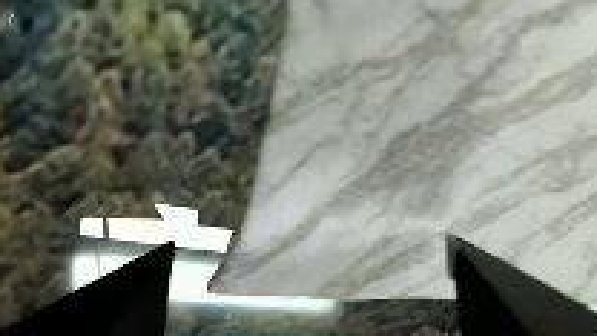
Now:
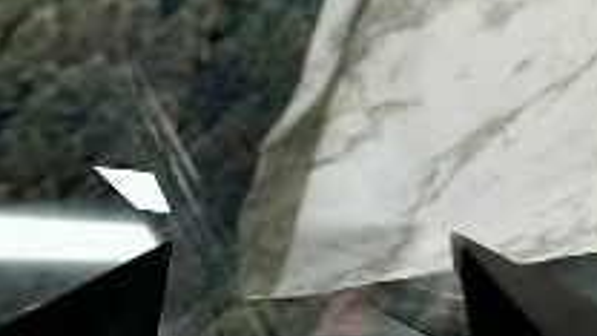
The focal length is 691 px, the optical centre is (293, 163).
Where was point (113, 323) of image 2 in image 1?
on the gripper
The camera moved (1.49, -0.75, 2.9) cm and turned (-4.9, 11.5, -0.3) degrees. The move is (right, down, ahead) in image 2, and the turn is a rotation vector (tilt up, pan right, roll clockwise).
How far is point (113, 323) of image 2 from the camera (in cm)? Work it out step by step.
Same point in image 1: it moves with the camera, so can't triangulate
Estimated depth ≈ 11.9 cm
